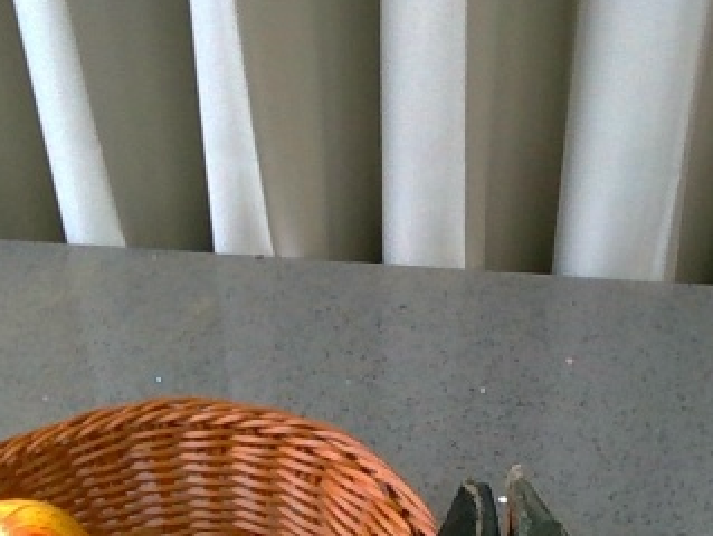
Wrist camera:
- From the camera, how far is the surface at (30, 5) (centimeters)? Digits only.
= 60
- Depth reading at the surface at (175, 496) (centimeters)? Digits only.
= 40
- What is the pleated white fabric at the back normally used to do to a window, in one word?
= Cover
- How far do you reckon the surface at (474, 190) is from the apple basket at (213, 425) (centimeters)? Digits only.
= 31
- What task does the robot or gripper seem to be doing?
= It seems to be putting something into a basket or taking something out of it, though the exact step isn't clear.
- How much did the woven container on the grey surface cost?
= The photo can't show what it cost, so I can't tell.
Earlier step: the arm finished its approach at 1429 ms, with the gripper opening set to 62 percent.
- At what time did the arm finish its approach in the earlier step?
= The arm finished its approach at 1429 ms.
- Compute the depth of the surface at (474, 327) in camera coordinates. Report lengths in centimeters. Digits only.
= 60
